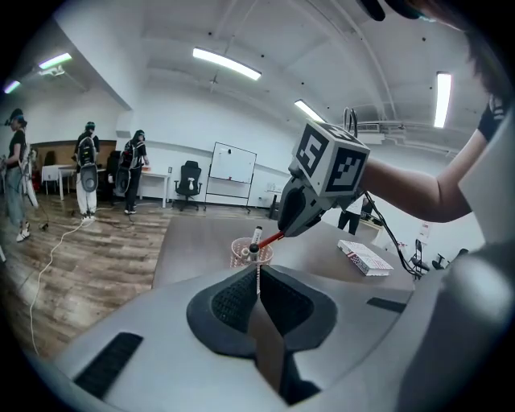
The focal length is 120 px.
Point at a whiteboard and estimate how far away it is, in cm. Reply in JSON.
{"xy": [233, 163], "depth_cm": 309.7}
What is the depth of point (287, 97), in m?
2.486
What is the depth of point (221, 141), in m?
2.916
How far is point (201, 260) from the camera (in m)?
0.288
